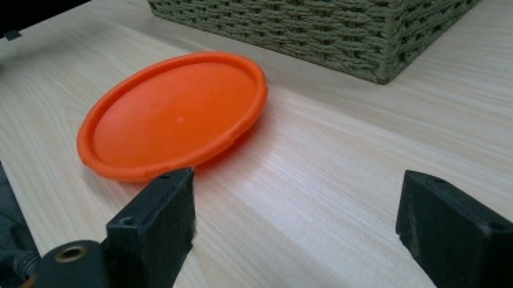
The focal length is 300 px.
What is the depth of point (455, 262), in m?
0.07
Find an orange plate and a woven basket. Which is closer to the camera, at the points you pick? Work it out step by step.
Orange plate: pixel (173, 115), depth ≈ 24.6 cm
Woven basket: pixel (362, 37), depth ≈ 21.8 cm
Comparison: 21.8 < 24.6
Answer: woven basket
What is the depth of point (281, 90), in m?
0.25
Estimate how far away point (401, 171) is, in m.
0.17
